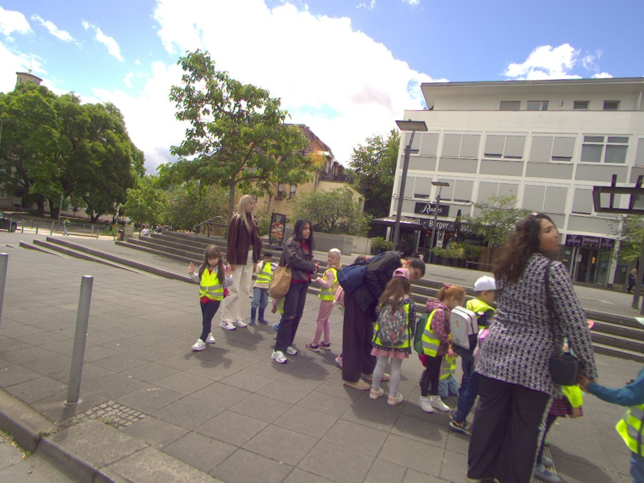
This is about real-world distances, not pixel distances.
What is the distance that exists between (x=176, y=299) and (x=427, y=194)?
2660 centimetres

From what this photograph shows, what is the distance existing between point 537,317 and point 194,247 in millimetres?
12551

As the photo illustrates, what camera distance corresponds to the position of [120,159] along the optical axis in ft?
173

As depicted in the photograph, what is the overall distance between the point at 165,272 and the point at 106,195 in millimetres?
49364

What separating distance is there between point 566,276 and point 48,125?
5625 centimetres

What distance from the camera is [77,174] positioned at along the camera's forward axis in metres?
48.2

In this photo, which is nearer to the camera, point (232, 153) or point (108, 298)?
point (108, 298)

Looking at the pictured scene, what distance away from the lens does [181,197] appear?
33.8 m

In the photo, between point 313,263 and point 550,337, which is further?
point 313,263

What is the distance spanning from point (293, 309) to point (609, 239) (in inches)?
1133

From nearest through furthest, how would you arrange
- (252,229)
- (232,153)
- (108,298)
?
1. (252,229)
2. (108,298)
3. (232,153)

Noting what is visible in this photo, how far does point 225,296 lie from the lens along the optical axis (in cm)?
460

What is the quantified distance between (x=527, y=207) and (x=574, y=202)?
2.79m

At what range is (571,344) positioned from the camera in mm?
2288

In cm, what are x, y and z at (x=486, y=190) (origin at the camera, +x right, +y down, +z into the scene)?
(1195, -357, 2955)

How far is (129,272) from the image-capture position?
1016 centimetres

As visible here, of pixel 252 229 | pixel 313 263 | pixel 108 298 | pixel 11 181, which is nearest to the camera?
pixel 313 263

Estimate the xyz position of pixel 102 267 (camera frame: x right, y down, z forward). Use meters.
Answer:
(-5.94, 0.67, 10.52)

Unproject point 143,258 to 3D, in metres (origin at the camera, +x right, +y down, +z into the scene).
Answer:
(-5.52, 0.50, 12.04)

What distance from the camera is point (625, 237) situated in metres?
26.3

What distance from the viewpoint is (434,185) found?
30.9 meters

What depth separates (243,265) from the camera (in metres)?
5.51

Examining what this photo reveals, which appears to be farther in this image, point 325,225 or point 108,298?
point 325,225
